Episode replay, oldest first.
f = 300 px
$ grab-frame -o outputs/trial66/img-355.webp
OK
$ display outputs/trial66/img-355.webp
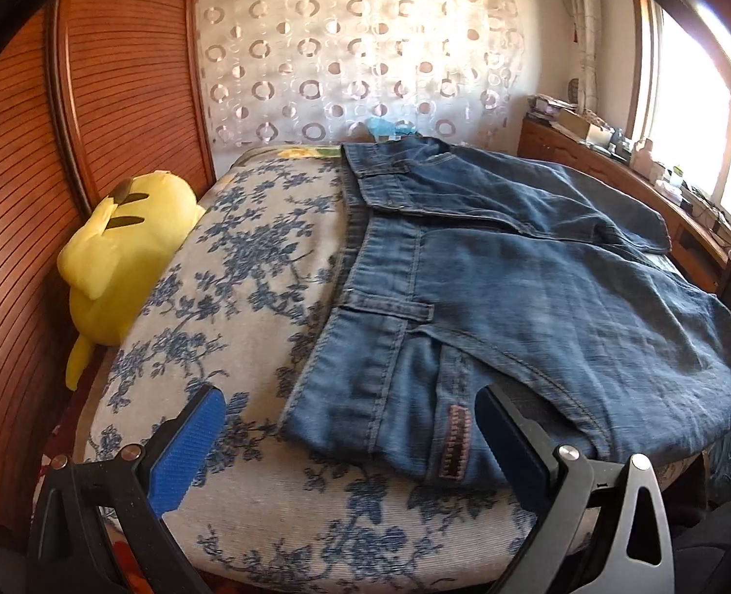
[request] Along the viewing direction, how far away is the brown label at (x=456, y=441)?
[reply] approx. 11.5 cm
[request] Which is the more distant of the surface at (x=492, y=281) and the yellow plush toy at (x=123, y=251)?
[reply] the yellow plush toy at (x=123, y=251)
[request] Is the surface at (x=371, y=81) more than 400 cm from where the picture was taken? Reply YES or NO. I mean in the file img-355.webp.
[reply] NO
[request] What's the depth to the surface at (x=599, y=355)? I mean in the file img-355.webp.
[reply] approx. 15.4 cm
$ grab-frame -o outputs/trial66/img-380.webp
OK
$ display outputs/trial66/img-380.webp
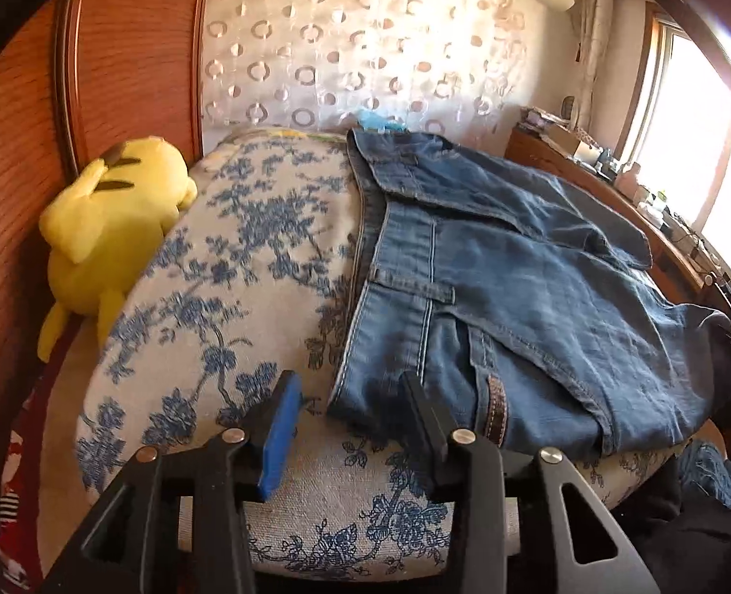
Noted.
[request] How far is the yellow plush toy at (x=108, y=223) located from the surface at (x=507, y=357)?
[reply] approx. 50.3 cm
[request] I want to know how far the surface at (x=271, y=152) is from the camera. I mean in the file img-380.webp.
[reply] approx. 31.9 cm
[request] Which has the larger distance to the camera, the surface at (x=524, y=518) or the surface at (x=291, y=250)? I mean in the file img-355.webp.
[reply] the surface at (x=291, y=250)
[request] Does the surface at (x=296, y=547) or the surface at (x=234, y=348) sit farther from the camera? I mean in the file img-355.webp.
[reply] the surface at (x=234, y=348)
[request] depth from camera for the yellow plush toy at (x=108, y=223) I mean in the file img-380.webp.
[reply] approx. 31.1 cm
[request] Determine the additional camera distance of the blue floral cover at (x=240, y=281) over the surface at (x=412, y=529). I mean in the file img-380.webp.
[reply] approx. 7.6 cm
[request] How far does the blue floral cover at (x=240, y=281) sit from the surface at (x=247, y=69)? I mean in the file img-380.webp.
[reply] approx. 199.2 cm
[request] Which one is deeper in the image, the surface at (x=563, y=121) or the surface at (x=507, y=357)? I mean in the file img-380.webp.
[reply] the surface at (x=563, y=121)
